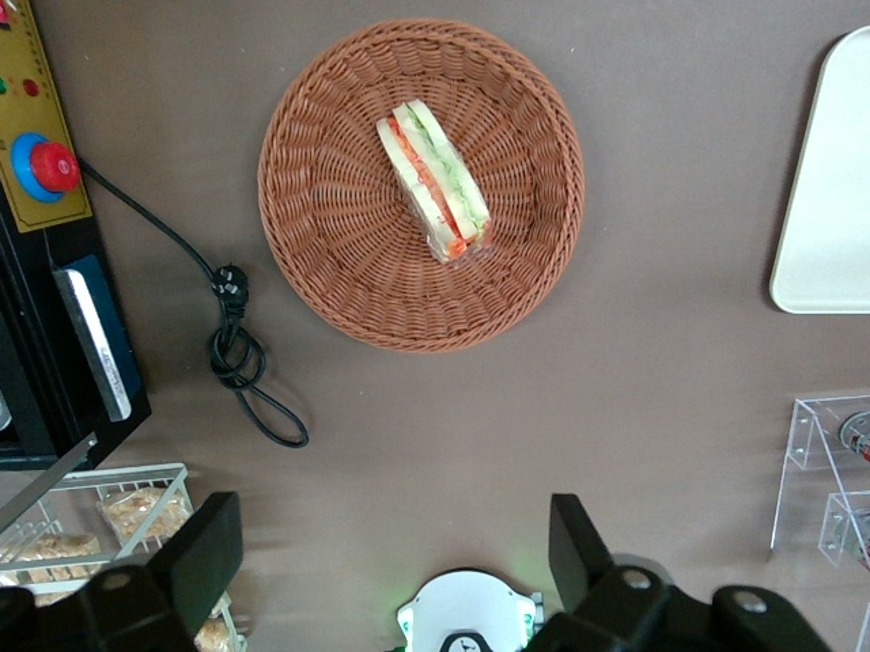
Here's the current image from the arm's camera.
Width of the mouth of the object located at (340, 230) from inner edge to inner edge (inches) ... 10.8 inches
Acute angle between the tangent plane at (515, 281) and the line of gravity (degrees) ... 32 deg
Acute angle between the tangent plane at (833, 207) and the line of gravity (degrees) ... 88 deg
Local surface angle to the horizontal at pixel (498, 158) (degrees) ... 7 deg
